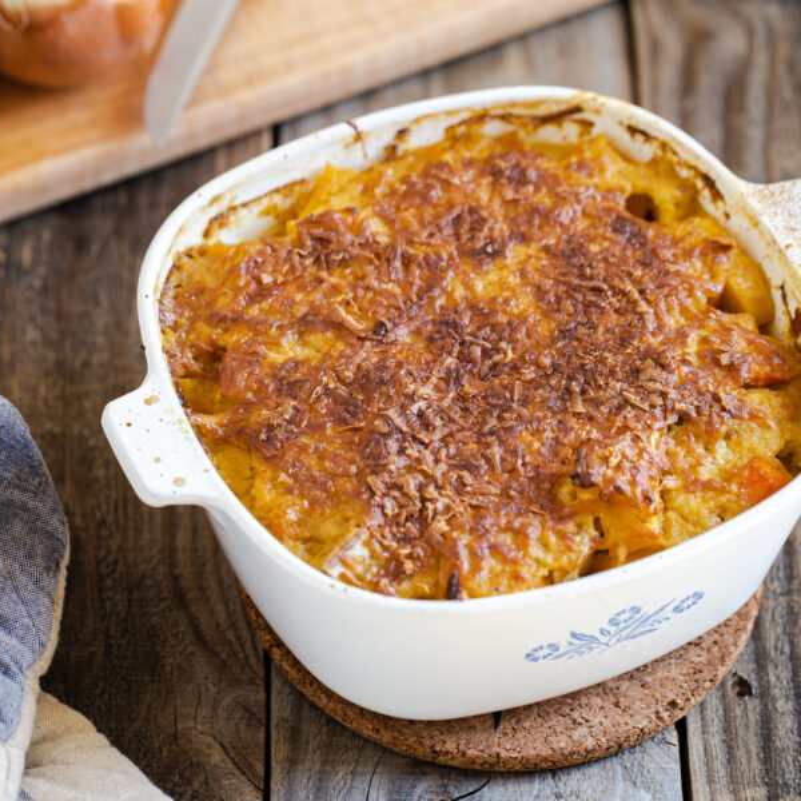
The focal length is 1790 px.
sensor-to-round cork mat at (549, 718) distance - 707 mm
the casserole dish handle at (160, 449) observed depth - 650 mm
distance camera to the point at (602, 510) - 651 mm
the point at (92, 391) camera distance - 824 mm
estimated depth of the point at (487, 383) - 681 mm
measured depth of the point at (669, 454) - 663 mm
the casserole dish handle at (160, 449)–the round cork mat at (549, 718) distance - 194 mm
